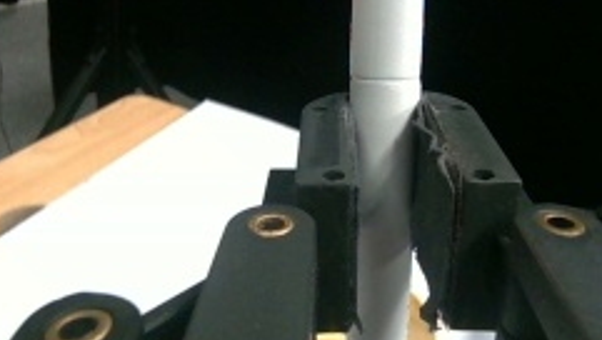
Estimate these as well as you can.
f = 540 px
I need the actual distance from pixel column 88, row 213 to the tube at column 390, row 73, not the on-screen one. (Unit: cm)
~40.2 cm
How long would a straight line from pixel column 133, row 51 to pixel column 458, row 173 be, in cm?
~155.5 cm
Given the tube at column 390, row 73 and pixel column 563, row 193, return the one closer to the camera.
The tube at column 390, row 73
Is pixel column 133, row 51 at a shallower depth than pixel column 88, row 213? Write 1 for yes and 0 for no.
0
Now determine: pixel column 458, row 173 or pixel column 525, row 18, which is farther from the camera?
Pixel column 525, row 18
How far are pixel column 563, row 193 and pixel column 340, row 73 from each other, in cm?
~58.5 cm
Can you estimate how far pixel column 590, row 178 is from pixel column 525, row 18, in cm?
~38.1 cm
